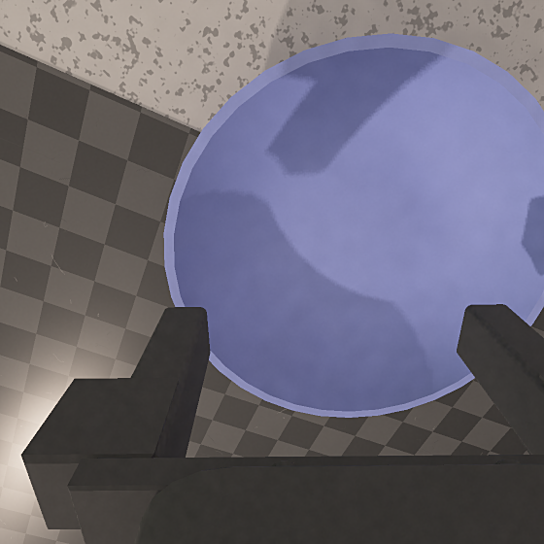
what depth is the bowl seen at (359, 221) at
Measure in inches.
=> 5.7 in.
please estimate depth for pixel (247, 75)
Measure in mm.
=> 128 mm.
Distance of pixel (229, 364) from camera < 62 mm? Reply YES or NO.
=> NO.
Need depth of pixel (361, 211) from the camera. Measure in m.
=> 0.142 m.
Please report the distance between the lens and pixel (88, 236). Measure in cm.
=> 14.9 cm.
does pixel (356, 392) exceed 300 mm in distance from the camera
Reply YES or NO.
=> NO.
